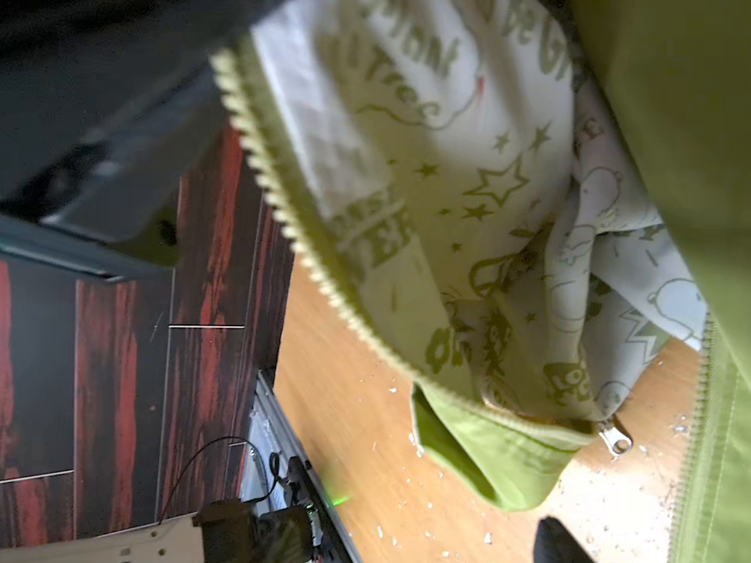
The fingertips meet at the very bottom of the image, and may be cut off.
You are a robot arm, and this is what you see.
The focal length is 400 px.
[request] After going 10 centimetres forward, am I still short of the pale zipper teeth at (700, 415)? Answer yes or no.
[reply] No
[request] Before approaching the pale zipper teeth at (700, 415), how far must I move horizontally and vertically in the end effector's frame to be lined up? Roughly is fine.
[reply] Right by 13 centimetres and down by 3 centimetres
